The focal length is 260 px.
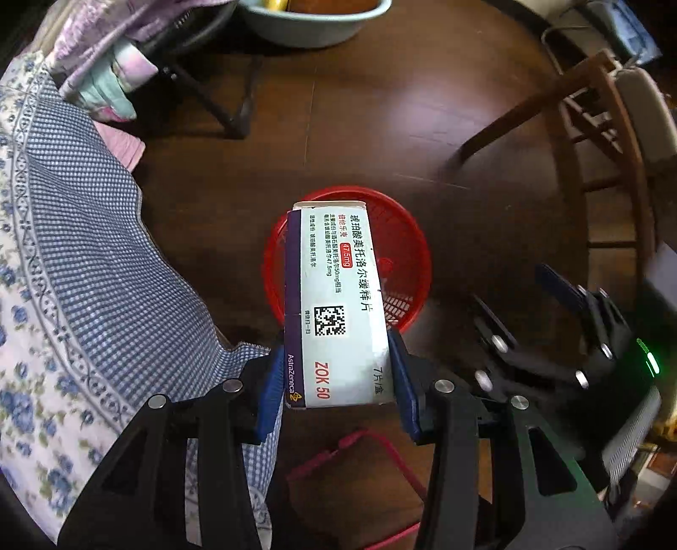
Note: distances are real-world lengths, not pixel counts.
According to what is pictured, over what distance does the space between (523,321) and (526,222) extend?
0.26 meters

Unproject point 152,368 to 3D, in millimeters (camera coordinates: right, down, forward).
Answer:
(-154, 80, 163)

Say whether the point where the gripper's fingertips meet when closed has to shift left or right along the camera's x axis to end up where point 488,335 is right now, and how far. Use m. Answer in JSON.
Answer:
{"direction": "right", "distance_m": 0.090}

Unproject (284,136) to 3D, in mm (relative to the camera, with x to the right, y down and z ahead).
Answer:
(-111, -273, 471)

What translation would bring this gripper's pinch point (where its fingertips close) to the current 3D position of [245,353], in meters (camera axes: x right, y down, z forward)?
(-0.117, 0.068, 0.170)

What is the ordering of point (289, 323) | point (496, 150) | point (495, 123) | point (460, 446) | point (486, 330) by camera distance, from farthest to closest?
point (496, 150)
point (495, 123)
point (486, 330)
point (289, 323)
point (460, 446)

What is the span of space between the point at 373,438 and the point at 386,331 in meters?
0.53

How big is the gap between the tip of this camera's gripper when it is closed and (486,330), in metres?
0.09

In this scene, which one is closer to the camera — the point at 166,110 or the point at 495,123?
the point at 495,123

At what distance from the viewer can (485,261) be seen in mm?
529

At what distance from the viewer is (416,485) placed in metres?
0.34

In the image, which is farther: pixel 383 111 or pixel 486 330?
pixel 383 111

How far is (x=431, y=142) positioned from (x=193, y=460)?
63.7cm

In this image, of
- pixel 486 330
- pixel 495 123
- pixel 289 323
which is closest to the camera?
pixel 289 323

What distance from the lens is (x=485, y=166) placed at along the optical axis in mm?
529

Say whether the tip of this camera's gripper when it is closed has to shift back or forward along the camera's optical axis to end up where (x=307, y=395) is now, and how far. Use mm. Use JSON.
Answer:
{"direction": "back", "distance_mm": 37}

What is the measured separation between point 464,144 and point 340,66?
0.35 m

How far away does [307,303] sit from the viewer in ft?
0.36

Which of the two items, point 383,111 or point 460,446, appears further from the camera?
point 383,111

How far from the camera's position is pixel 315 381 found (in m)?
0.10

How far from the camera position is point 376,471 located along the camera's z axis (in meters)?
0.51

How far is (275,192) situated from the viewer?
1.548 ft

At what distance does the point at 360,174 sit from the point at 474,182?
27.6 cm

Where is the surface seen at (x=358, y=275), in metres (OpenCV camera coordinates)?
(0.009, 0.002, 0.115)

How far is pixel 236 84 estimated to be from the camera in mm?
451

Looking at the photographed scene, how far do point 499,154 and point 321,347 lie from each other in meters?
0.69

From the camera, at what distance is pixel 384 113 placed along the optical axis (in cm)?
49.6
